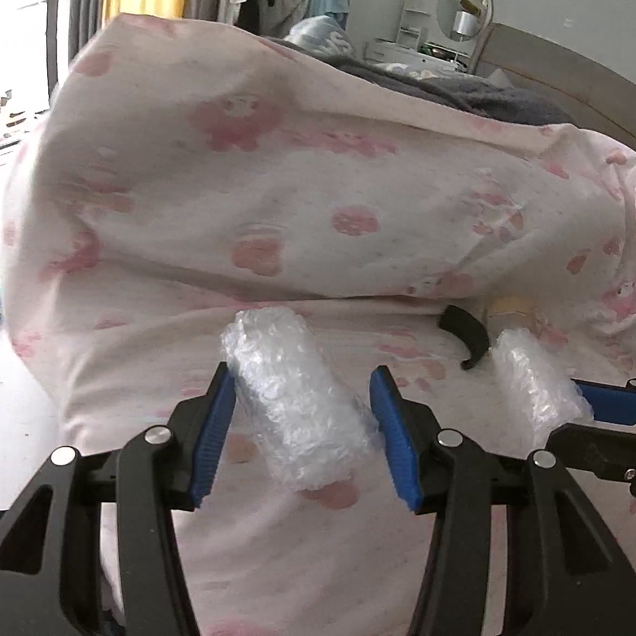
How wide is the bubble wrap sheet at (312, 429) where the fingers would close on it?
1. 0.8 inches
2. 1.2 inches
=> 2. 1.2 inches
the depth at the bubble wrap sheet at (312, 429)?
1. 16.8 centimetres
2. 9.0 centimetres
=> 2. 9.0 centimetres
